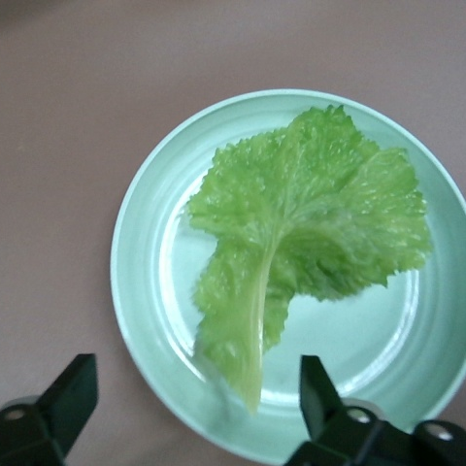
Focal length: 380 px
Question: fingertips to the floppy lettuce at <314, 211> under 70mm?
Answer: no

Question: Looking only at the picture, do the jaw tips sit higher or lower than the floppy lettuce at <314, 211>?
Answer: lower

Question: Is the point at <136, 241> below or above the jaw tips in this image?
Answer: above

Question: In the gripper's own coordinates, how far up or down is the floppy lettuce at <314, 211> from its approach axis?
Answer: up by 73mm

